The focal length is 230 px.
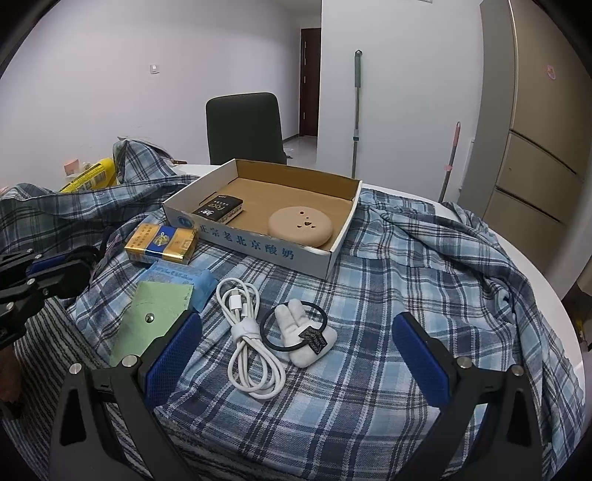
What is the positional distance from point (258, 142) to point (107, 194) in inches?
35.97

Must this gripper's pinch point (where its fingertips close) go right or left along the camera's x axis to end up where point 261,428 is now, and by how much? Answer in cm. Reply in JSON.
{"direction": "left", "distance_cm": 2.5}

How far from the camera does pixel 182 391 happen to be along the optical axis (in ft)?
0.44

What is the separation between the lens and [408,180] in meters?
1.23

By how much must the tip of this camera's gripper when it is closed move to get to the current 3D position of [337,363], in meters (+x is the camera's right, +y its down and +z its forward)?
(0.033, 0.057, 0.034)

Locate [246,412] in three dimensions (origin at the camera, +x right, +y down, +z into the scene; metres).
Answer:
(-0.035, 0.120, 0.130)

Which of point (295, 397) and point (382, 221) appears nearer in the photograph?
point (295, 397)

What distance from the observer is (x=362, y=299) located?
0.712ft

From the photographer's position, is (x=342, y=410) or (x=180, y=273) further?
(x=180, y=273)

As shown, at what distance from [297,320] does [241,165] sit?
0.33 meters

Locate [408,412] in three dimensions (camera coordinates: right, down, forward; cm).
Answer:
(8.4, 12.3, 12.0)

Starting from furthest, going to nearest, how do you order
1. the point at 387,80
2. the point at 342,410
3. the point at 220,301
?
1. the point at 387,80
2. the point at 220,301
3. the point at 342,410

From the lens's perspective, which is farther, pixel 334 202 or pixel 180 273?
pixel 334 202

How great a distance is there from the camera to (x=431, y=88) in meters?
0.85

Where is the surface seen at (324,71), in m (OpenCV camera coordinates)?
(0.173, -1.038, 1.046)

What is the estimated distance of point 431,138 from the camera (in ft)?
3.34

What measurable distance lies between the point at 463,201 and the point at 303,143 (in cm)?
309.7

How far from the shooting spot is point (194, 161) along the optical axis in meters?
1.99

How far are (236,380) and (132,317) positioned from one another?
0.11 meters

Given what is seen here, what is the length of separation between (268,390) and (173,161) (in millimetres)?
633

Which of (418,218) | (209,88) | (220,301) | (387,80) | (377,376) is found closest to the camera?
(377,376)

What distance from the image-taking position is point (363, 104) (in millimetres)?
1080

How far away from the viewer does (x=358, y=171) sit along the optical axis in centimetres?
135.1

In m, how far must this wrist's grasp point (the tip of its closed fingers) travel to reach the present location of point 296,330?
0.04

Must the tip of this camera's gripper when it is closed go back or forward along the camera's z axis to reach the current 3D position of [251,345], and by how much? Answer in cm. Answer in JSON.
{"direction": "forward", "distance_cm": 2.8}

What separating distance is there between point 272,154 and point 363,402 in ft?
3.92

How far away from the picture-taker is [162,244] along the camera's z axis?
0.789ft
